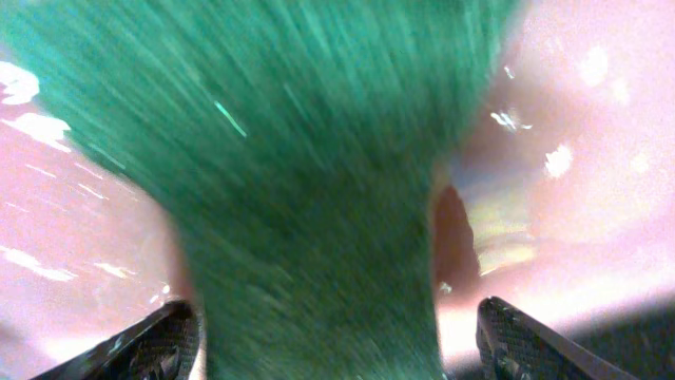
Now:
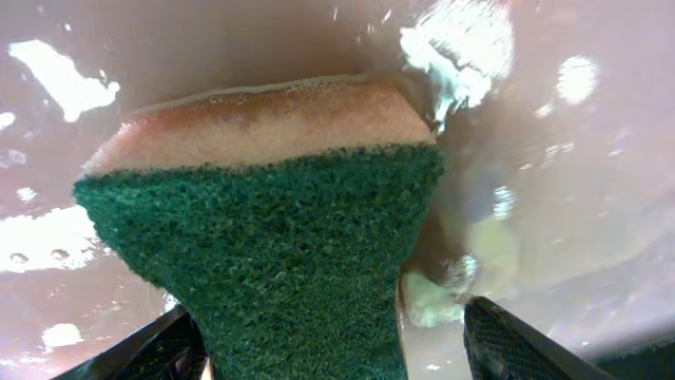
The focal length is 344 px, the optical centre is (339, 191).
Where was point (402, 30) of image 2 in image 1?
out of view
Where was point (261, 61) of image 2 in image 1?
out of view
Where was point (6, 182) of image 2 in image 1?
out of view
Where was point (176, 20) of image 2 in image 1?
out of view
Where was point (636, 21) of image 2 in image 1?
out of view
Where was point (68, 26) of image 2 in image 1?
out of view
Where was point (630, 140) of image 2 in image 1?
out of view
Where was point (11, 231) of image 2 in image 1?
out of view
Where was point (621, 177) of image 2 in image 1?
out of view
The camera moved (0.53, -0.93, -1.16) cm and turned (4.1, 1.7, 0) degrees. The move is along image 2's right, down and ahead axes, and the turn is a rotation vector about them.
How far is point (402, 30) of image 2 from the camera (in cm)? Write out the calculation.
Match in image 1: out of view, so can't triangulate
Depth by eye ≈ 6.3 cm
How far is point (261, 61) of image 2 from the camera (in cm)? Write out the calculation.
Match in image 1: out of view, so can't triangulate
Depth by eye ≈ 6.3 cm
